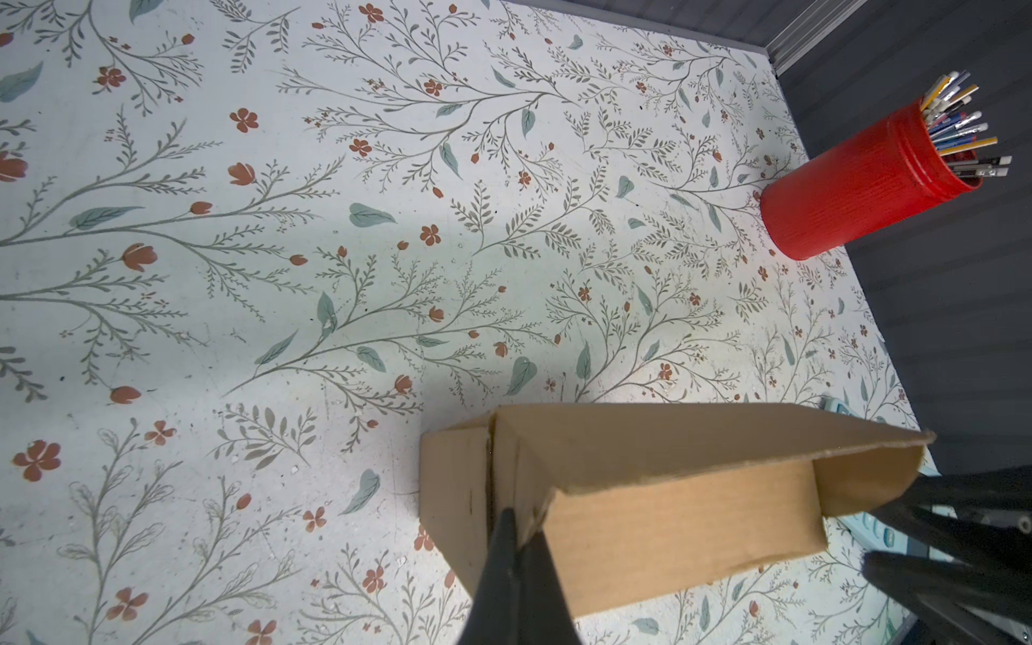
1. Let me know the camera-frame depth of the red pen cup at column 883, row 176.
About 36.1 centimeters.
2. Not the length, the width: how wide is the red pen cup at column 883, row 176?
9.6 centimeters
